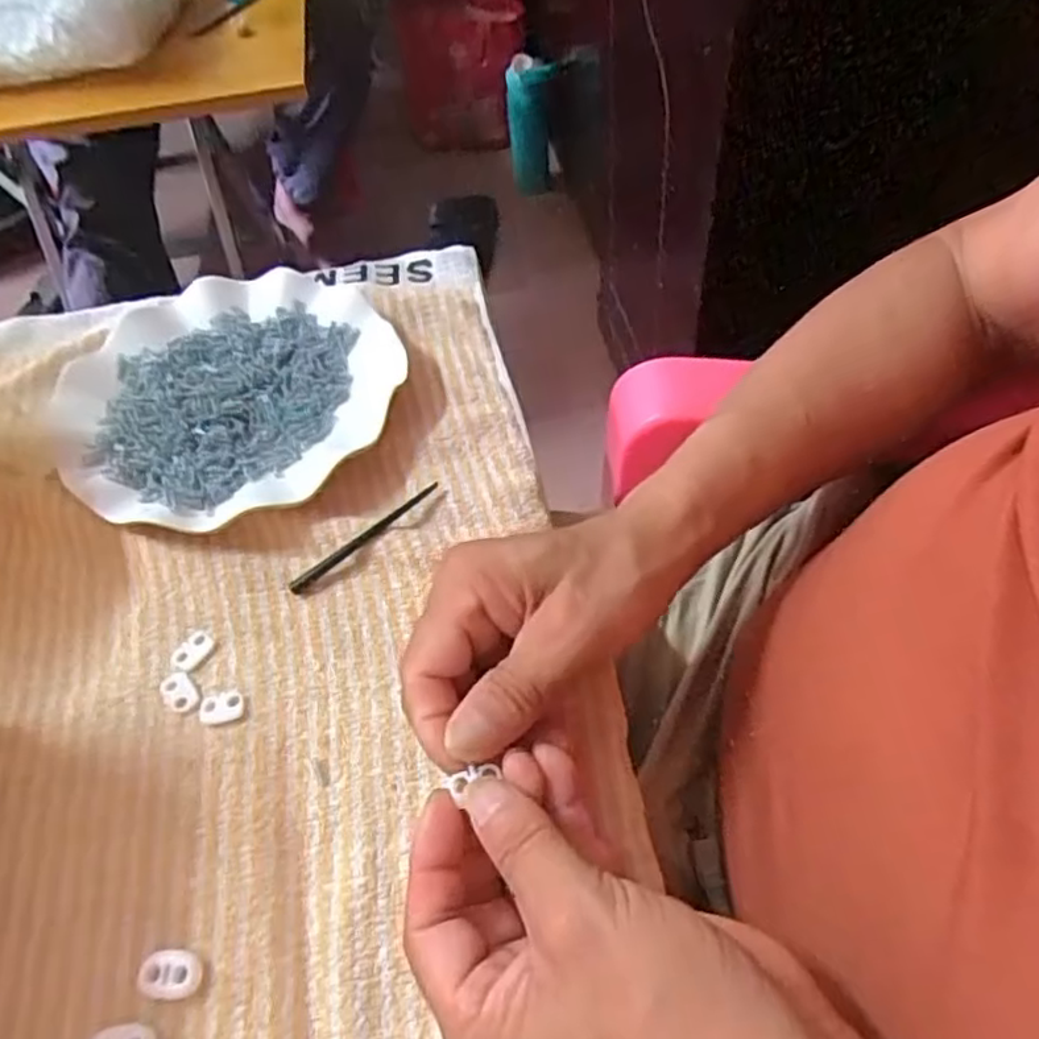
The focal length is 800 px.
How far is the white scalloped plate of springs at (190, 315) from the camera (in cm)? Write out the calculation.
Edges: (58, 460), (406, 348)
Physical span parallel to the image plane ≈ 20.1 cm
Span in pixels = √((406 − 58)² + (460 − 348)²) = 366 px
Depth = focal length × physical span ÷ span in pixels = 800 × 20.1 ÷ 366 = 43.9 cm
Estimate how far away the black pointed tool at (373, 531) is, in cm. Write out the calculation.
Edges: (290, 592), (438, 487)
Physical span parallel to the image plane ≈ 8.8 cm
Span in pixels = √((438 − 290)² + (592 − 487)²) = 181 px
Depth = focal length × physical span ÷ span in pixels = 800 × 8.8 ÷ 181 = 38.9 cm
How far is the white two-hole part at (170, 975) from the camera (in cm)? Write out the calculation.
Edges: (137, 975), (203, 975)
Physical span parallel to the image plane ≈ 2.4 cm
Span in pixels = 203 − 137 = 66 px
Depth = focal length × physical span ÷ span in pixels = 800 × 2.4 ÷ 66 = 29.1 cm
